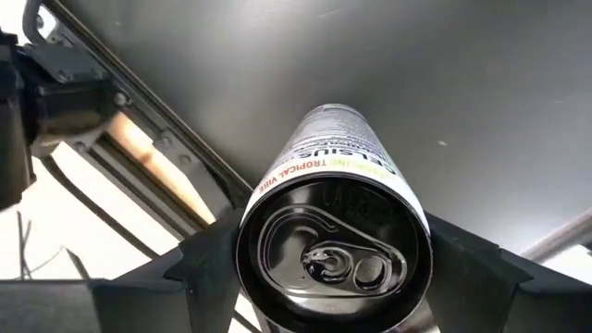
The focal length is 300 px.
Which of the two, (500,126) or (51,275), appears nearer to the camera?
(500,126)

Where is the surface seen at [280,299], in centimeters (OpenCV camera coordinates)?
(-0.5, 3.9, 8.9)

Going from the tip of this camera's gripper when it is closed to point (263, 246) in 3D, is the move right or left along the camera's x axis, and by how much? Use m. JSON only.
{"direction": "left", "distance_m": 0.020}

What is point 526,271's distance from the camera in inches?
2.43

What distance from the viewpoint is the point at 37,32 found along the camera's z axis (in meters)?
0.224

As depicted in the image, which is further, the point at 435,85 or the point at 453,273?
the point at 435,85

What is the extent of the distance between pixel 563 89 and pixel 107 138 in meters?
0.372

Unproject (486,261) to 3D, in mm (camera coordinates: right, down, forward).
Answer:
(42, 20, 66)

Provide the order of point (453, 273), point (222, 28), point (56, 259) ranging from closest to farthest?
point (453, 273), point (222, 28), point (56, 259)

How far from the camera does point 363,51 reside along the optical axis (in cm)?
22.6

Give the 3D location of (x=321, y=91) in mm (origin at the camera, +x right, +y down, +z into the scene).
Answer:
(18, -62, 239)

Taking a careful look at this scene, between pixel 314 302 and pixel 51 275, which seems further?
pixel 51 275

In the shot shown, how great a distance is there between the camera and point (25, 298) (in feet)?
0.114

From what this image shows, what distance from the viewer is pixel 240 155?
0.863 feet

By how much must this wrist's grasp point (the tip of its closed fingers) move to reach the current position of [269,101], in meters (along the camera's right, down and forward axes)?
(-0.034, -0.075, 0.136)

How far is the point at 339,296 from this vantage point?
0.086 m

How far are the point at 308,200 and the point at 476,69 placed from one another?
0.209m

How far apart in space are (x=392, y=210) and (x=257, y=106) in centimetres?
18.7

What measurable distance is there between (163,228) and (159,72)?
13.7cm

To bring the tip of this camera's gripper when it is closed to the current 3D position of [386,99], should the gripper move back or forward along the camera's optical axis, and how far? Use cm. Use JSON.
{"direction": "forward", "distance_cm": 12.7}

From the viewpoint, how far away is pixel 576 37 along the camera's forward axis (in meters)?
0.210

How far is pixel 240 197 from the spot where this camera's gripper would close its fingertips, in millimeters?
148

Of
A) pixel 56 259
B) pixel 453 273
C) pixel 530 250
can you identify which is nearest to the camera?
pixel 453 273

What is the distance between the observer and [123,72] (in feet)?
0.799

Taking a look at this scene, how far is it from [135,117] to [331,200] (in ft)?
0.721

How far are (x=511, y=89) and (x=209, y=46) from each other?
0.235 metres

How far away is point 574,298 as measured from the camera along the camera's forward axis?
0.150 feet
